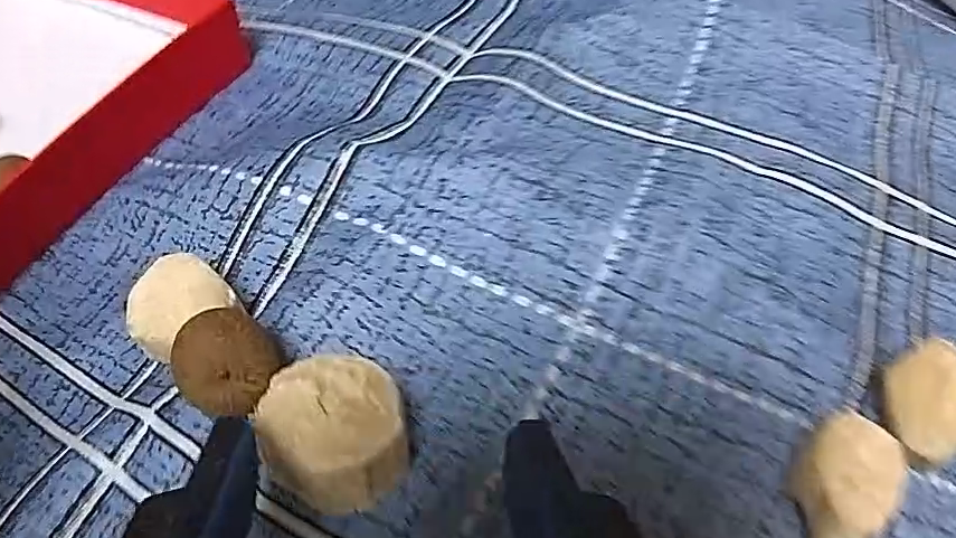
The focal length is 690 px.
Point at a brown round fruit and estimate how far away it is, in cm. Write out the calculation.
Pixel: (225, 359)
Edges: (192, 402), (252, 319)
Apparent size = √((252 − 192)² + (402 − 319)²) = 102 px
Real size ≈ 2.1 cm
Depth = focal length × real size ÷ apparent size = 690 × 2.1 ÷ 102 = 14.2 cm
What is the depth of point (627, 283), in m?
0.155
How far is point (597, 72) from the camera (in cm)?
20.5
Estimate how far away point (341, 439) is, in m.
0.127
